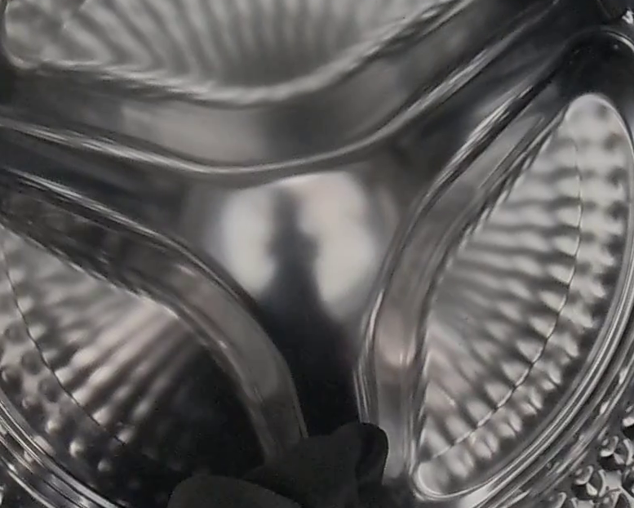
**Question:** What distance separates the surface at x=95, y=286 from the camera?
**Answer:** Approximately 220 mm.

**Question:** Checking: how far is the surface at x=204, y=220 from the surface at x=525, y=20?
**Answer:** Approximately 198 mm.

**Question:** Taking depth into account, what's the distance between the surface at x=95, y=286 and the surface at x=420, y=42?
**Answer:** Approximately 216 mm.

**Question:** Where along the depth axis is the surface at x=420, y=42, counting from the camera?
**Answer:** Approximately 198 mm.

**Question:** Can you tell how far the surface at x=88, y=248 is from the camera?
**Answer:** Approximately 207 mm.

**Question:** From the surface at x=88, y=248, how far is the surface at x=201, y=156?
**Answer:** Approximately 79 mm.

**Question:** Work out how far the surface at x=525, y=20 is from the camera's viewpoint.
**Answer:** Approximately 197 mm.

